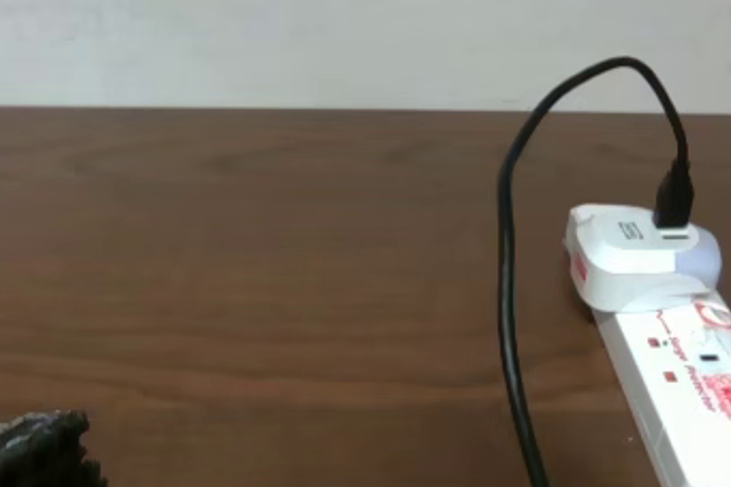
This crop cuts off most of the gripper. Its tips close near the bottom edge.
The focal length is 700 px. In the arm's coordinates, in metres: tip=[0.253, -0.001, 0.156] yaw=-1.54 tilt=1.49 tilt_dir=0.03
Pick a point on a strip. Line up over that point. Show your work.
Strip: at (706, 396)
Spot straight below the gripper: below the image
Gap right in the image: about 0.128 m
Gap up in the image: about 0.155 m
Image right, in the arm's axes = (cos(yaw), sin(yaw)) = (cos(-1.54), sin(-1.54)) = (0.031, -1.000)
Image up, in the arm's axes = (-sin(yaw), cos(yaw)) = (1.000, 0.031)
Move = gap right * image right + gap up * image up = 0.128 * (0.031, -1.000) + 0.155 * (1.000, 0.031) = (0.159, -0.123) m
Goal = tip + move = (0.253, -0.001) + (0.159, -0.123) = (0.412, -0.124) m
Distance to move = sqrt(0.159^2 + (-0.123)^2) = 0.201 m
Lined up before moving (within 0.02 m)? 0.201 >= 0.02, so no
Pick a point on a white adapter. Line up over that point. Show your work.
White adapter: at (631, 242)
Spot straight below the gripper: below the image
Gap right in the image: about 0.108 m
Gap up in the image: about 0.224 m
Image right, in the arm's axes = (cos(yaw), sin(yaw)) = (cos(-1.54), sin(-1.54)) = (0.031, -1.000)
Image up, in the arm's axes = (-sin(yaw), cos(yaw)) = (1.000, 0.031)
Move = gap right * image right + gap up * image up = 0.108 * (0.031, -1.000) + 0.224 * (1.000, 0.031) = (0.227, -0.101) m
Goal = tip + move = (0.253, -0.001) + (0.227, -0.101) = (0.480, -0.102) m
Distance to move = sqrt(0.227^2 + (-0.101)^2) = 0.248 m
Lined up before moving (within 0.02 m)? 0.248 >= 0.02, so no
